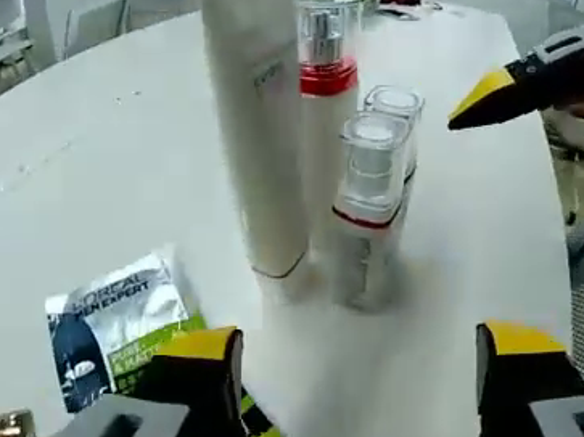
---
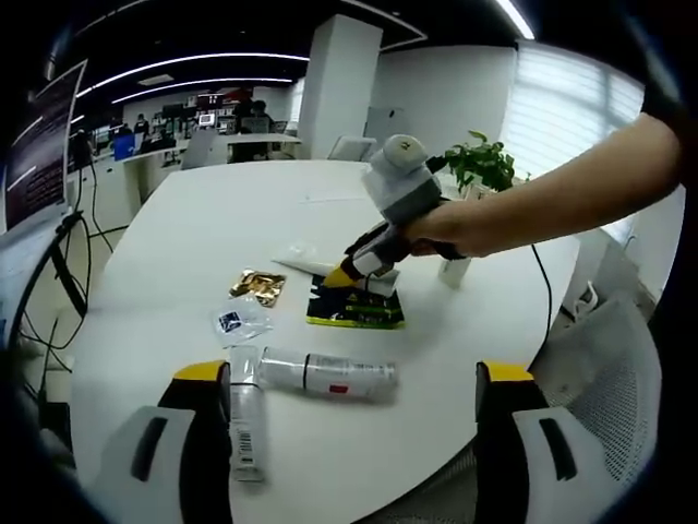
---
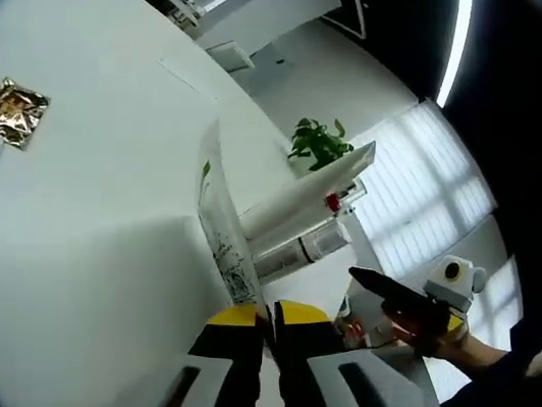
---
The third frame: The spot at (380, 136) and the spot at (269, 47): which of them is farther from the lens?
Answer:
the spot at (269, 47)
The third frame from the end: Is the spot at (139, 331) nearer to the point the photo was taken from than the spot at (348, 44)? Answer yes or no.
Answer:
no
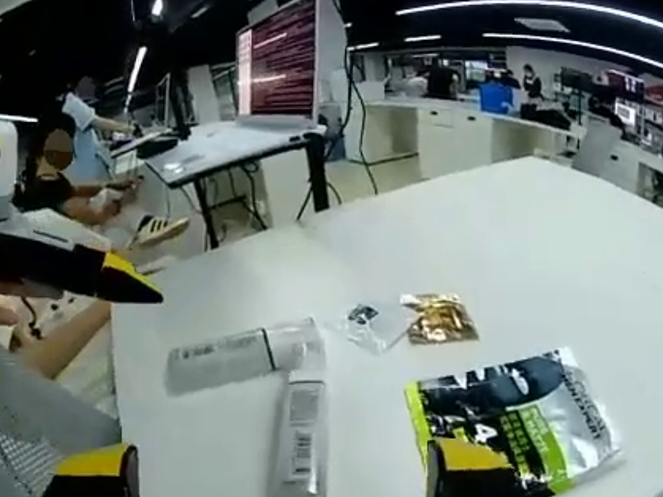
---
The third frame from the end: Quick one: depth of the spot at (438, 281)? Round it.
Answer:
0.37 m
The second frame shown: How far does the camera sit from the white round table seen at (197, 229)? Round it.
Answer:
0.39 m
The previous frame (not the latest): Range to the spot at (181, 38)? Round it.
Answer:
0.59 m
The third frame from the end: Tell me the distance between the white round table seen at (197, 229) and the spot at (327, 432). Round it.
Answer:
0.43 m
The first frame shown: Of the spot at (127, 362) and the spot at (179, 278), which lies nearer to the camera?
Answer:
the spot at (127, 362)
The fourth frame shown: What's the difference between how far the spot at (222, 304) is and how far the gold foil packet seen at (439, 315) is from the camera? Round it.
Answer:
0.05 m
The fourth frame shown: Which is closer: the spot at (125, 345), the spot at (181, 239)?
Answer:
the spot at (125, 345)
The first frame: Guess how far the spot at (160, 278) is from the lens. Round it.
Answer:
0.23 m
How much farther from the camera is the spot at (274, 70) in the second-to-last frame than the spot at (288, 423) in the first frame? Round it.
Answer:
2.76 m
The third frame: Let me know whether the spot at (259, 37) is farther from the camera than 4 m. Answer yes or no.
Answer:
no
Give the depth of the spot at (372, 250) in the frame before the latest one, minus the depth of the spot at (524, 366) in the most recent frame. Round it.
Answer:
1.96 m
